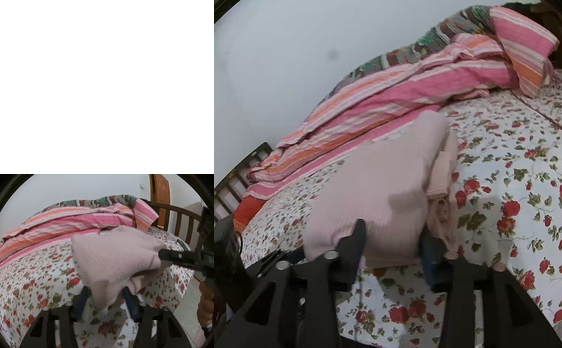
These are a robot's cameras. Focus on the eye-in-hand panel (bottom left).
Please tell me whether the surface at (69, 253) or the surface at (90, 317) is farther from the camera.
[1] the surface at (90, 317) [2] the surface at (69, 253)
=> 2
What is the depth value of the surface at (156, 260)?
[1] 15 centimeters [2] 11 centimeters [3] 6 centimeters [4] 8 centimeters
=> 2
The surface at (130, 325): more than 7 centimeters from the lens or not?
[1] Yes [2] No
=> 1
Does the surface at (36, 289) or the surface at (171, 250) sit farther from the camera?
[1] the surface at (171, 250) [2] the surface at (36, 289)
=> 2
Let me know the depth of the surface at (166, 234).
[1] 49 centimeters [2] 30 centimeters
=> 1
